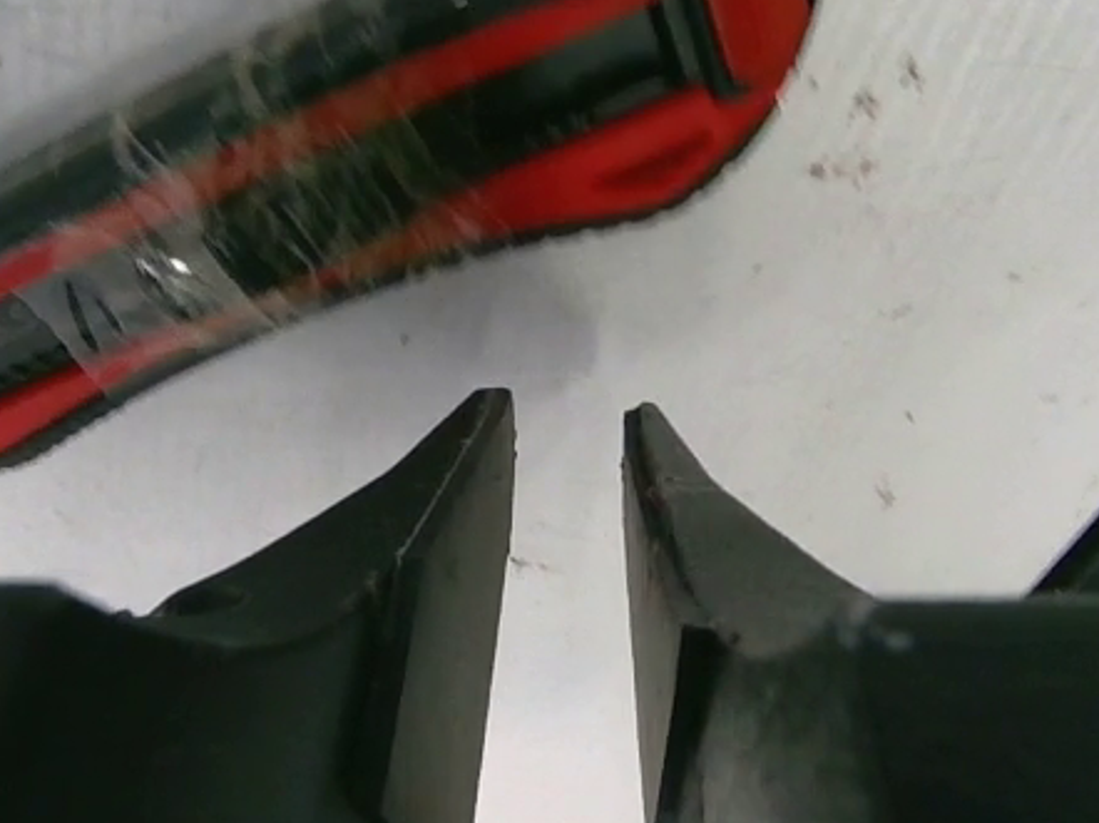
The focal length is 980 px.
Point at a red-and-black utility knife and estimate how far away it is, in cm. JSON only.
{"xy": [550, 75], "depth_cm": 10.4}
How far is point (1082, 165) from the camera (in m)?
0.16
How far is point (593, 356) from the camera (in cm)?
16.1
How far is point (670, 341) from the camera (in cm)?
16.3
